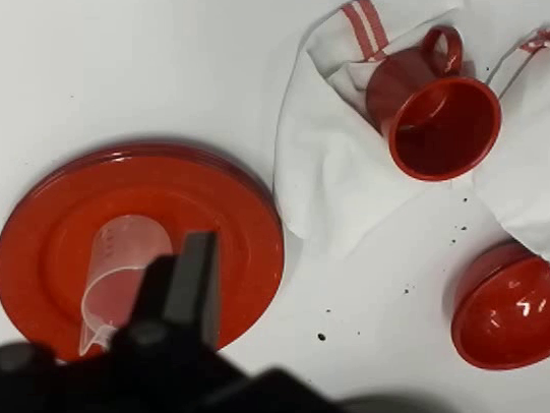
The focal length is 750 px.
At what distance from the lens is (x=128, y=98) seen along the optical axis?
59.5 centimetres

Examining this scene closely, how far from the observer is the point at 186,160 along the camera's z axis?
626 millimetres

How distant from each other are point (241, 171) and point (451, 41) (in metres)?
0.213

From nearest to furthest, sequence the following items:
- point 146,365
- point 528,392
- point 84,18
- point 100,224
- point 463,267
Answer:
point 146,365 → point 84,18 → point 100,224 → point 463,267 → point 528,392

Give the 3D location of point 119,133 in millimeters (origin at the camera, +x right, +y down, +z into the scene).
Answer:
(-128, -60, 612)

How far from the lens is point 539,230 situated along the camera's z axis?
771 mm

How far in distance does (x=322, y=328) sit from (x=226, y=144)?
0.275 meters

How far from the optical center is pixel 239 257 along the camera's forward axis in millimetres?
715

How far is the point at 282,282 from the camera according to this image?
0.771m

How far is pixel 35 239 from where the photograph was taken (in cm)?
63.0

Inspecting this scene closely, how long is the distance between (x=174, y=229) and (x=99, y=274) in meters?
0.093

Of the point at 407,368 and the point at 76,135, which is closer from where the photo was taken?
the point at 76,135

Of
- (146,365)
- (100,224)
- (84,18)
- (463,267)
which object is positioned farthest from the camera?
(463,267)

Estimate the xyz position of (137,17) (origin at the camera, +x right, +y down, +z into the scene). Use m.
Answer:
(-0.103, -0.142, 0.556)

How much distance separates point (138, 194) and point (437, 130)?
0.889 ft

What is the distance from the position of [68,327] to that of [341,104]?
12.87 inches

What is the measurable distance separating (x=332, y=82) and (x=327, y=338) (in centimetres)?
31.9

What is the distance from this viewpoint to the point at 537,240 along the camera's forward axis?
2.519 ft

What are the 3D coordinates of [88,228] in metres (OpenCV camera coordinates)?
(-0.161, 0.019, 0.647)

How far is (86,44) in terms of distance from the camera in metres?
0.560

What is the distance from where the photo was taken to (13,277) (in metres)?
0.646

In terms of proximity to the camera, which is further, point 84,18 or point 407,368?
point 407,368

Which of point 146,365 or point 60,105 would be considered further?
point 60,105
